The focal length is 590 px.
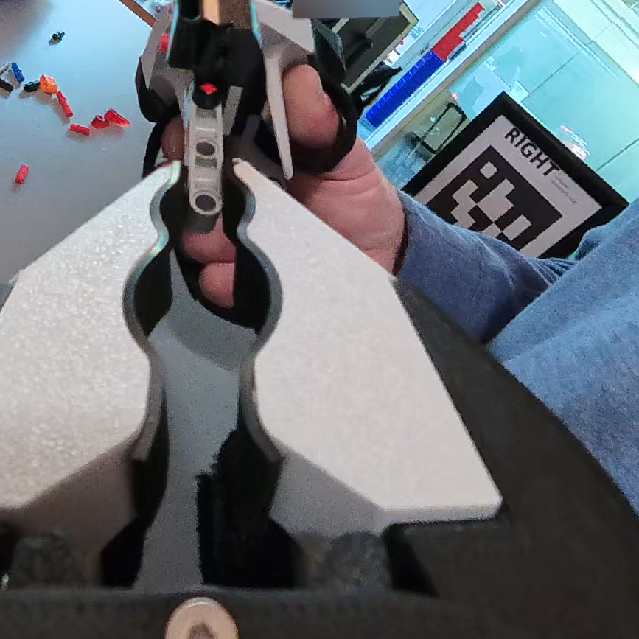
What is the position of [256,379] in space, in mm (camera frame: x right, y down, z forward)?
(-9, 7, 80)

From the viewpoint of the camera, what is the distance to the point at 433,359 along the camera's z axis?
0.087 metres

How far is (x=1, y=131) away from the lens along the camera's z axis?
1.065ft

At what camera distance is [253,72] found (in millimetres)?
138

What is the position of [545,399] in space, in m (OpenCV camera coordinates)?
(0.079, 0.026, 0.244)

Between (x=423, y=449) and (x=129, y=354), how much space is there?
39 millimetres

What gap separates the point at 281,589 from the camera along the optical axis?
25.9 cm

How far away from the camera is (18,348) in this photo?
0.254 feet

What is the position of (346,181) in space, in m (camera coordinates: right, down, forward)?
(0.011, -0.064, 0.270)

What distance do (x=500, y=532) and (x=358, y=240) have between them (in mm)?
225

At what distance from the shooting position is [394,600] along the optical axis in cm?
5.8

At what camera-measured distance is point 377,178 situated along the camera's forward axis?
0.285m

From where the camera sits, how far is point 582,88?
373.7 cm

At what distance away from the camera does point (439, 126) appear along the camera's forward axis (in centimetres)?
442.7

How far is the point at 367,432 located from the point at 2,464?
4.3 cm
